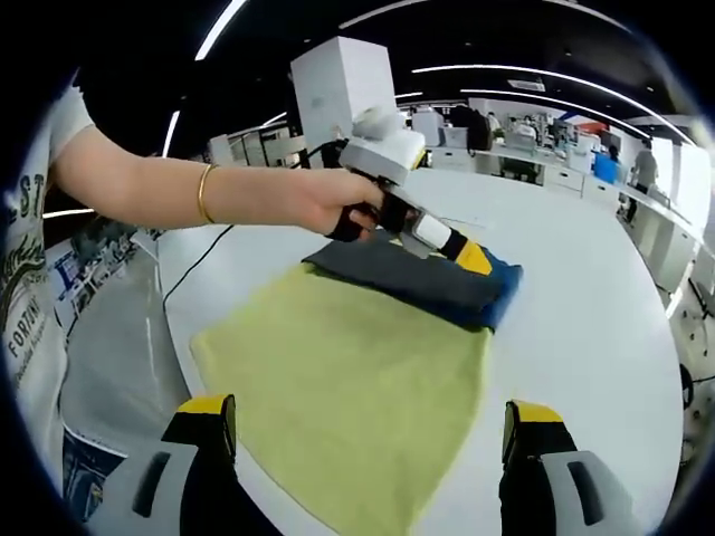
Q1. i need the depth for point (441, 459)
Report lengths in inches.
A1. 5.7

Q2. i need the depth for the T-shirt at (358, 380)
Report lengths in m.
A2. 0.221

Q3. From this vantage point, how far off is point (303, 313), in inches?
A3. 12.3

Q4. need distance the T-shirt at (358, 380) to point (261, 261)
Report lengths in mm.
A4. 355

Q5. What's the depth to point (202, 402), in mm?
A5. 79

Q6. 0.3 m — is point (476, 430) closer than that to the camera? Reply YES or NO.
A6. YES.

